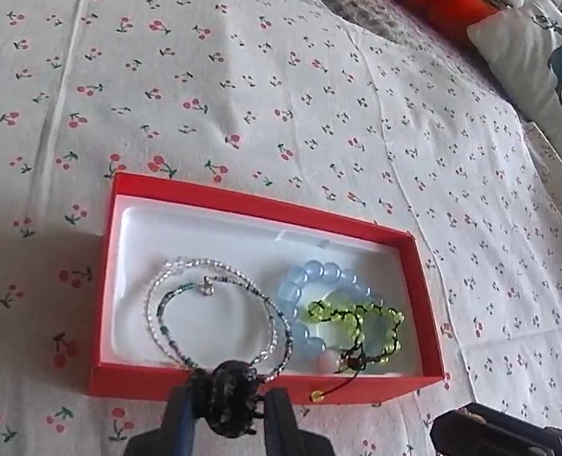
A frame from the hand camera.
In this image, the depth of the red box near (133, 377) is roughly 14.9 cm.
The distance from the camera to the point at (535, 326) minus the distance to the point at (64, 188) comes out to 15.6 cm.
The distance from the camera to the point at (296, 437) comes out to 8.8 cm.
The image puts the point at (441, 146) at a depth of 45.9 cm.
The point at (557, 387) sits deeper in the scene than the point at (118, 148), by 9.3 cm.
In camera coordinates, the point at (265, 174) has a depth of 29.5 cm.
